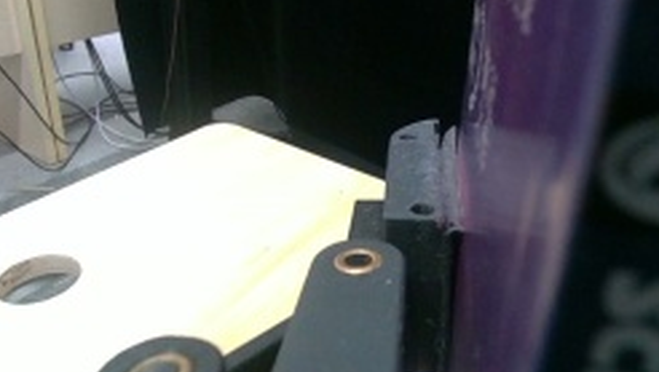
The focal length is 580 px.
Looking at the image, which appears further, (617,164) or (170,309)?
(170,309)

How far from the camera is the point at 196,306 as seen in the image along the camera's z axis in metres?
0.401

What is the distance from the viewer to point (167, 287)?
416mm

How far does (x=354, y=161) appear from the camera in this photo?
1.623 m

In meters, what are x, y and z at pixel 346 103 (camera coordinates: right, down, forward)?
(0.051, -0.228, 1.585)

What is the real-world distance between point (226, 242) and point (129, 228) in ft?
0.246

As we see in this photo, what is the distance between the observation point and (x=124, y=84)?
6.391 feet

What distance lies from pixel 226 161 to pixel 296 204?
96mm

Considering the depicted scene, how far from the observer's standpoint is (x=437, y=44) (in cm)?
131.4

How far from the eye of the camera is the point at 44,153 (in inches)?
67.34

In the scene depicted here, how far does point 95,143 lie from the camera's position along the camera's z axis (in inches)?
73.16

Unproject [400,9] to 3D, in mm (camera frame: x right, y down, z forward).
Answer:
(170, -422, 1349)

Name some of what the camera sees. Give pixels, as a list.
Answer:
- magazine (569, 148)

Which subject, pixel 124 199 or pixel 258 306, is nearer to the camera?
pixel 258 306

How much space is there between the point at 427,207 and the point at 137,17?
4.804 ft

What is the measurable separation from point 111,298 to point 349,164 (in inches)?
48.40

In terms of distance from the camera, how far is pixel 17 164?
170.6 cm
